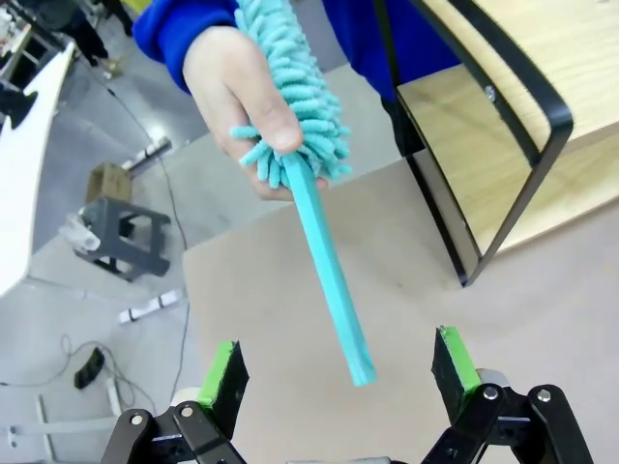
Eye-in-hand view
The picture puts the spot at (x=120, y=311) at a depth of 1.72 m.
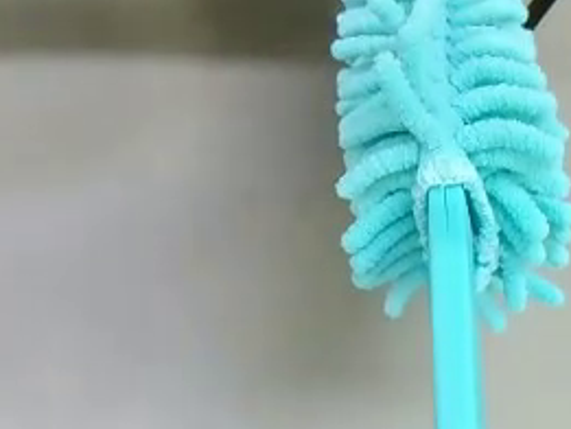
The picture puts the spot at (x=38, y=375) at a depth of 0.36 m.
